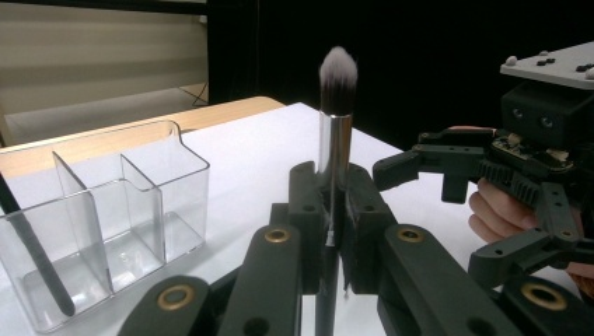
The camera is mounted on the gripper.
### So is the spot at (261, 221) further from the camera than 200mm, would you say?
Yep

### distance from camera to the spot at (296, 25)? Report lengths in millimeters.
1221mm

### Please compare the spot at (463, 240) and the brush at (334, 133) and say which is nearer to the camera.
The brush at (334, 133)

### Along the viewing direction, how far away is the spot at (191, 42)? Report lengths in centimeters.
163.3cm

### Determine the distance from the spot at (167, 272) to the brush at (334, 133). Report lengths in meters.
0.226m

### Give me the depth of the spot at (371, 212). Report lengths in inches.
2.9in

